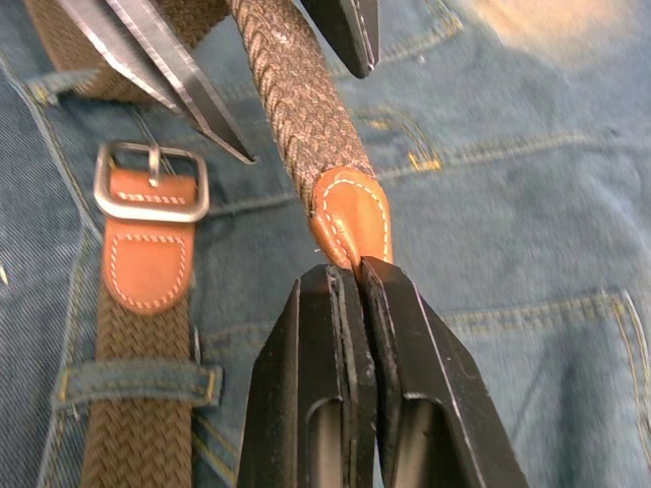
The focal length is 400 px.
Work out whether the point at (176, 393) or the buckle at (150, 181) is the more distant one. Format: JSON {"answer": "buckle at (150, 181)"}
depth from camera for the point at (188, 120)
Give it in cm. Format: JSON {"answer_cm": 10.1}
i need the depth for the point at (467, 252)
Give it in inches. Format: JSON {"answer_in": 7.0}
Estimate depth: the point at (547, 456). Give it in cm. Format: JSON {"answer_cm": 15.1}
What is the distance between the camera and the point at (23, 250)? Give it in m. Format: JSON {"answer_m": 0.133}
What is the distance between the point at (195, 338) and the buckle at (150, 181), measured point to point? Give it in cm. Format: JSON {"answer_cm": 5.7}
